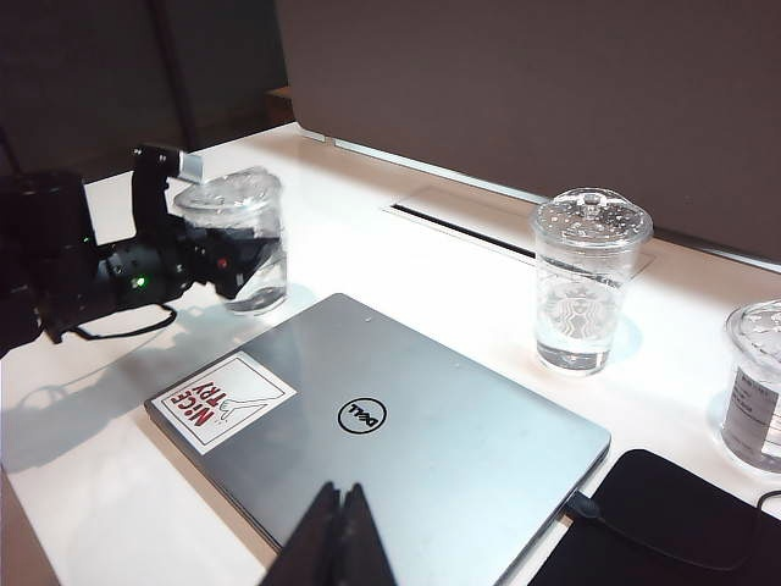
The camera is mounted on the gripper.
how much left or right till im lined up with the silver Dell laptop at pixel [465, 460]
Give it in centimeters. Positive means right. 5.4
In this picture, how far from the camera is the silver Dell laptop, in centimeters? 41.0
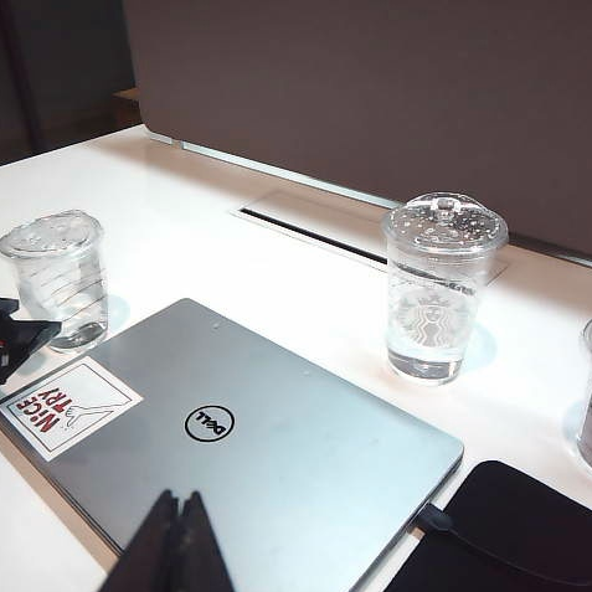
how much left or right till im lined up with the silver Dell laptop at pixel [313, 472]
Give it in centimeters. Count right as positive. 6.0
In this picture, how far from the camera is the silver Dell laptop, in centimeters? 40.8
